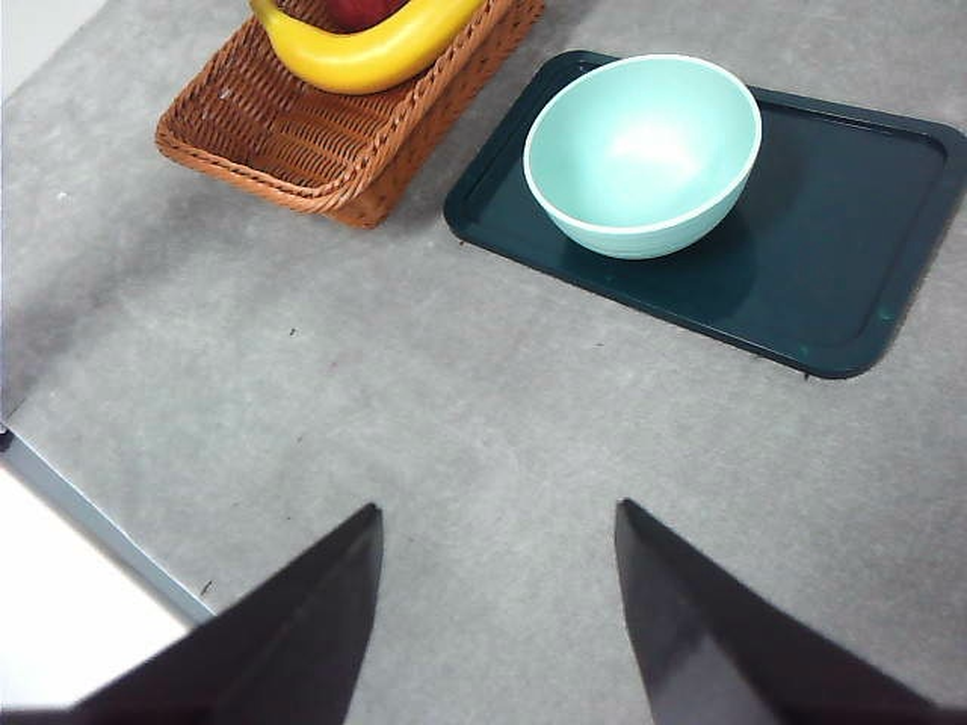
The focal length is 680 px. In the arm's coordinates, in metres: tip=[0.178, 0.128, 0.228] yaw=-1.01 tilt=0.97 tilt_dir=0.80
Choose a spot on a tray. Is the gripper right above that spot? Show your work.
Tray: at (816, 257)
Going straight down, the gripper lands at: (648, 676)
Offset right in the picture: about 0.109 m
Offset up in the picture: about 0.194 m
Picture right, in the arm's axes = (cos(yaw), sin(yaw)) = (cos(-1.01), sin(-1.01)) = (0.532, -0.847)
Picture up, in the arm's axes = (-sin(yaw), cos(yaw)) = (0.847, 0.532)
Move = offset right * picture right + offset up * picture up = 0.109 * (0.532, -0.847) + 0.194 * (0.847, 0.532) = (0.222, 0.011) m
New position = tip + move = (0.178, 0.128) + (0.222, 0.011) = (0.400, 0.139) m
Distance to move = sqrt(0.222^2 + 0.011^2) = 0.222 m
Lined up (within 0.02 m)? 0.222 >= 0.02, so no
